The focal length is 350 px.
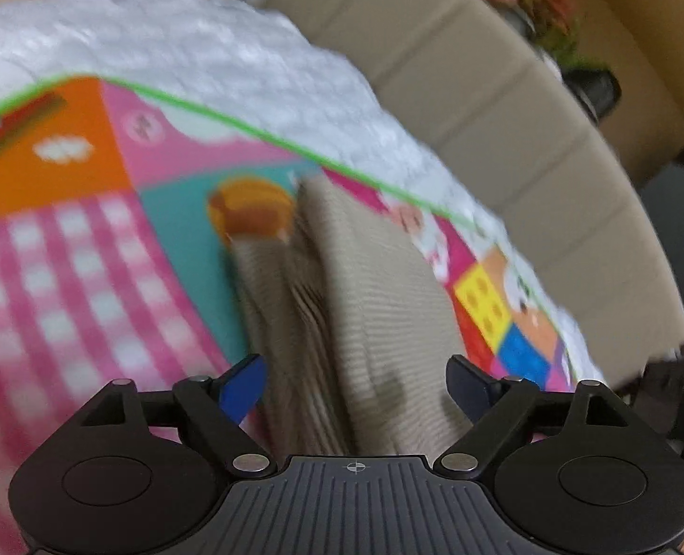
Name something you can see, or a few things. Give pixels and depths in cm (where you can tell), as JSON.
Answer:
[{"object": "beige ribbed garment", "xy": [354, 303]}, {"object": "beige padded headboard", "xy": [472, 90], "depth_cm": 59.2}]

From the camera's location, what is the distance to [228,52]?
37.1 centimetres

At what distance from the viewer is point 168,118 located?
0.231 metres

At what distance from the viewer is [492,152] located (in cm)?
63.9

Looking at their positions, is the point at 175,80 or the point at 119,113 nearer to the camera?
the point at 119,113

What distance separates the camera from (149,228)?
7.30 inches

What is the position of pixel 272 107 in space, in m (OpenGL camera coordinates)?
(-0.080, 0.192, -0.365)

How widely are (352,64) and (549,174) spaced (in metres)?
0.462

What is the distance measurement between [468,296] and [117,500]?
1.345ft

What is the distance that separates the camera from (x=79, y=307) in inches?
5.38

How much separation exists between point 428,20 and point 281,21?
0.291 m

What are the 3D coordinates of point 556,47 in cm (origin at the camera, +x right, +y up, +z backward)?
(59.6, 64.9, -70.1)

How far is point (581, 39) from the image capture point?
69.2cm

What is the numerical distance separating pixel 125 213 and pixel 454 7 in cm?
68.9

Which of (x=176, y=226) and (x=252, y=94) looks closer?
(x=176, y=226)

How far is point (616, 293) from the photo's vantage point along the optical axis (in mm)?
674

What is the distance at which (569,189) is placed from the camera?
0.615m

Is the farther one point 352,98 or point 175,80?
point 352,98
